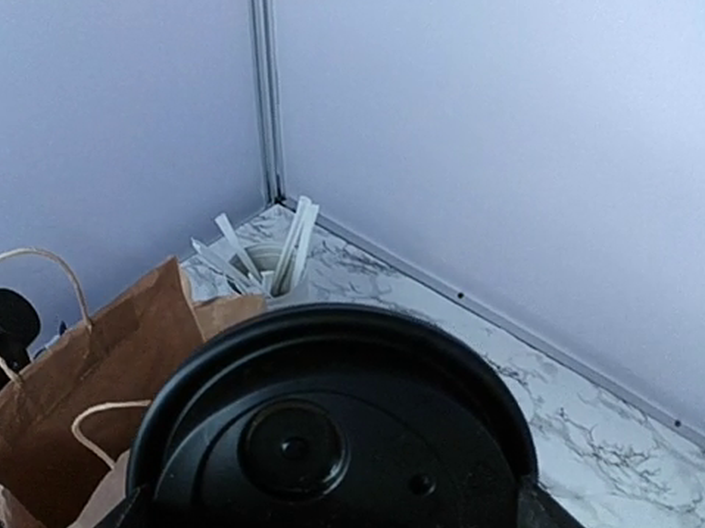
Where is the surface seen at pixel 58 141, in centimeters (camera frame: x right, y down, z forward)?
(-42.2, -17.6, 63.1)

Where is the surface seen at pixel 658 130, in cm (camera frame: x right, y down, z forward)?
(34.4, -14.8, 48.6)

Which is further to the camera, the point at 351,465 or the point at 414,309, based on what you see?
the point at 414,309

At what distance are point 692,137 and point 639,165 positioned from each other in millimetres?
76

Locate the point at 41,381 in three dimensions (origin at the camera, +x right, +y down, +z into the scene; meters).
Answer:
(-0.228, 0.088, 0.320)

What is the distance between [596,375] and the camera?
27.20 inches

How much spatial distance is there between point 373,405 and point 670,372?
0.701m

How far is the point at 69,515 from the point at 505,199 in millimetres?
638

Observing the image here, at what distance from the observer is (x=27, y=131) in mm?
584

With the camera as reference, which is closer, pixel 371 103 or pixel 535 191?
pixel 535 191

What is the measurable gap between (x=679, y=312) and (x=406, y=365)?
63.3 cm

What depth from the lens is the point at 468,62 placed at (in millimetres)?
610

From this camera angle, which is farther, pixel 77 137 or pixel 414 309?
pixel 414 309

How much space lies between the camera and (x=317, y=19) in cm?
73.7

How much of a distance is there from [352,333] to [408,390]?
0.051ft

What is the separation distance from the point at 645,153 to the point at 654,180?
34mm

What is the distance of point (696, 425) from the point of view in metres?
0.611

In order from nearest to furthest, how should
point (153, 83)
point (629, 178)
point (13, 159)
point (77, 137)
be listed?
point (629, 178), point (13, 159), point (77, 137), point (153, 83)

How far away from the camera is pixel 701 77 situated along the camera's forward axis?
0.422m

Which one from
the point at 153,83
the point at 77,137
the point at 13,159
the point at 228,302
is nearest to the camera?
the point at 228,302

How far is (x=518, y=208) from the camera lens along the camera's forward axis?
67.4 cm

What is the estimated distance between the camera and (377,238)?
0.902m

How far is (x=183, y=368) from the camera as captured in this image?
0.092 meters
